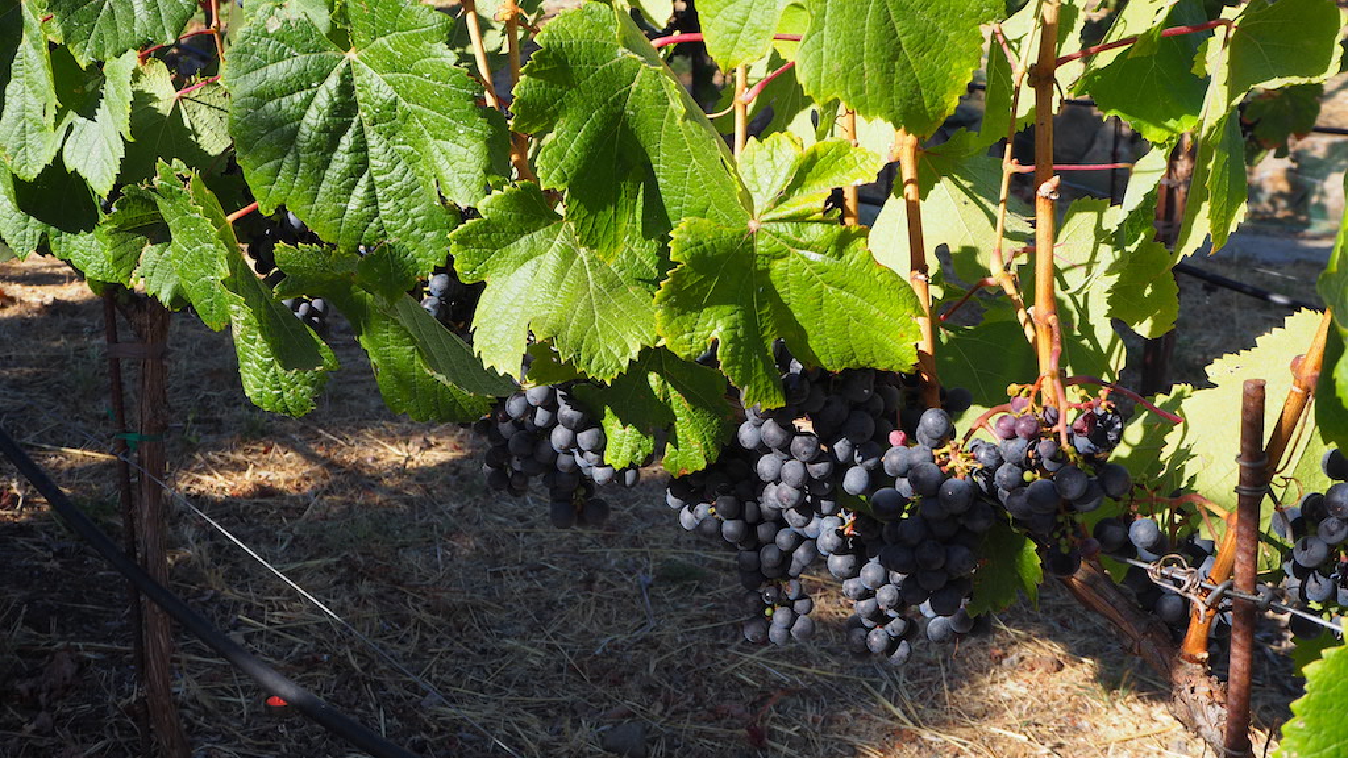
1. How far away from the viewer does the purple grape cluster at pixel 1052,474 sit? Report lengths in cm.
89 cm
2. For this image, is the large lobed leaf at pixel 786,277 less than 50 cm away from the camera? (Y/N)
N
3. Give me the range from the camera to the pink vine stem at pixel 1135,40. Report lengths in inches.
37 in
